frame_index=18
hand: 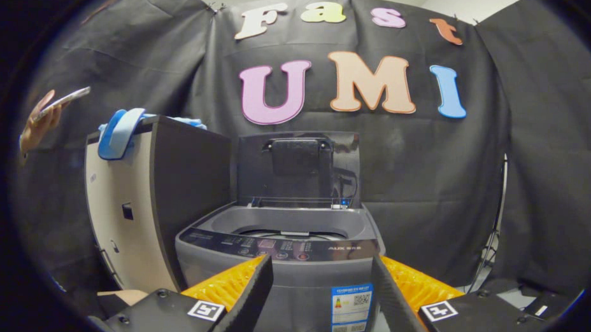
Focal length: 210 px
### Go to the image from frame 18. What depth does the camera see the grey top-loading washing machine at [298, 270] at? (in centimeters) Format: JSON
{"value_cm": 24.4}

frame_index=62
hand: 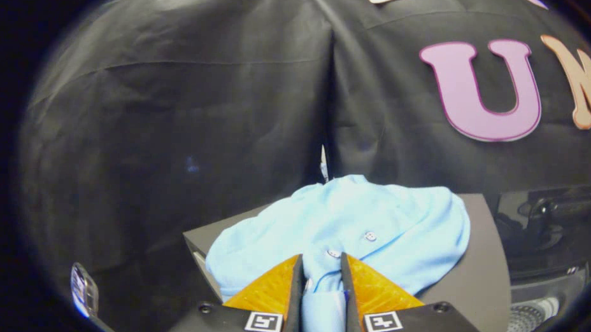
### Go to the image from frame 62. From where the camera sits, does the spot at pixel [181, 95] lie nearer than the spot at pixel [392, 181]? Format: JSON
{"value": true}

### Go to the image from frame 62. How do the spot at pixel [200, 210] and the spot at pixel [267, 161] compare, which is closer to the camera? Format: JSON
{"value": "spot at pixel [200, 210]"}

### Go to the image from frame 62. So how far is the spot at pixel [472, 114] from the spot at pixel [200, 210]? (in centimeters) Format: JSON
{"value_cm": 65.6}

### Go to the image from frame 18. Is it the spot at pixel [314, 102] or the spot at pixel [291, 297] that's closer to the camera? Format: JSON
{"value": "spot at pixel [291, 297]"}

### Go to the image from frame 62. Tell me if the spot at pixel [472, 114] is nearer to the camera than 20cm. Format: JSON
{"value": false}

